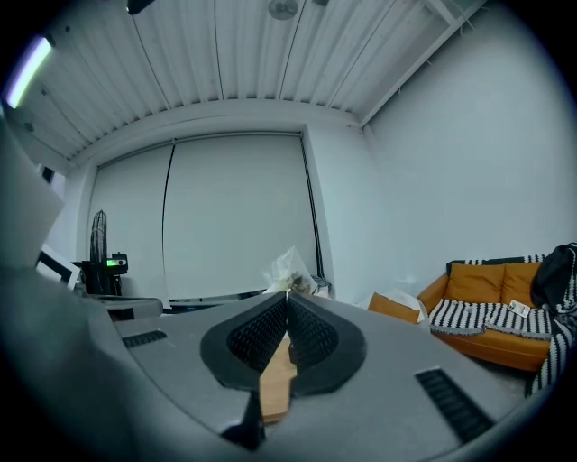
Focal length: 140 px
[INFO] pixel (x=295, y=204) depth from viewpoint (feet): 4.5
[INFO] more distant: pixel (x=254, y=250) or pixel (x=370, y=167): pixel (x=370, y=167)
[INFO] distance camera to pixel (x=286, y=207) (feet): 4.4
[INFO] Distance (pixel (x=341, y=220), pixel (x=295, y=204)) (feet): 1.6
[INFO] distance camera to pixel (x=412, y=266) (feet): 3.7
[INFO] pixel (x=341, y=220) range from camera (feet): 4.1
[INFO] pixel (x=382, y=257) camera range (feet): 4.2
